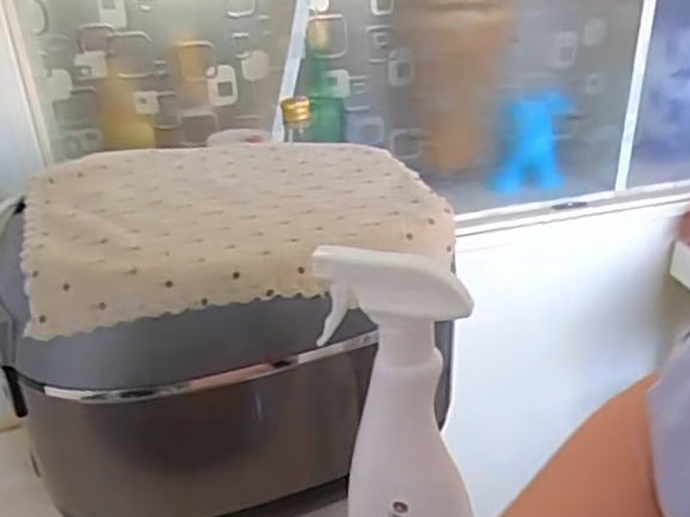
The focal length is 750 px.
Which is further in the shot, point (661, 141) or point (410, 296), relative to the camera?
point (661, 141)

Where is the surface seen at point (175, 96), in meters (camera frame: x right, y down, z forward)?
(-0.198, -0.187, 0.895)

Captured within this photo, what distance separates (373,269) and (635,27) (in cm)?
80.7

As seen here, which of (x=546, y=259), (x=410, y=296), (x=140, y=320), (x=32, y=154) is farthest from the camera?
(x=546, y=259)

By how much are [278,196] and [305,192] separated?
22 millimetres

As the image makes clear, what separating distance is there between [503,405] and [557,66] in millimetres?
537

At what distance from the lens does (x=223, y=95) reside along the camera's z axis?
35.90 inches

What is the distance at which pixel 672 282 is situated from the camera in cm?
121.2

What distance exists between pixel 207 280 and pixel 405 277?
0.127 m

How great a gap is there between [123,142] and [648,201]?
2.508 feet

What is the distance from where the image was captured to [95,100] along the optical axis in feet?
2.834

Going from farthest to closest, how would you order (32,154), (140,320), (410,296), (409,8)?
(409,8) > (32,154) > (140,320) > (410,296)

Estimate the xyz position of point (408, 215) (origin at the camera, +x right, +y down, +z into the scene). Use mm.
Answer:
(45, -30, 538)

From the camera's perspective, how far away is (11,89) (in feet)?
2.666

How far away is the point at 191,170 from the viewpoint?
1.989 ft

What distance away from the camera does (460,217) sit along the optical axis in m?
1.078

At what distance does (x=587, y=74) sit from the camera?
1.051 m

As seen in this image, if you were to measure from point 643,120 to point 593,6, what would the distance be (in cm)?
20.7

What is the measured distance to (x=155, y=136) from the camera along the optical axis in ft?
3.002

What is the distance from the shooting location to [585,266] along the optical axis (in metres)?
1.155

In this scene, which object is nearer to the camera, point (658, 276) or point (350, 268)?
point (350, 268)

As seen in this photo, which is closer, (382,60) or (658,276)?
(382,60)

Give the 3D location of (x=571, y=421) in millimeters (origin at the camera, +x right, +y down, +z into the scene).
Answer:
(388, 281, 1257)
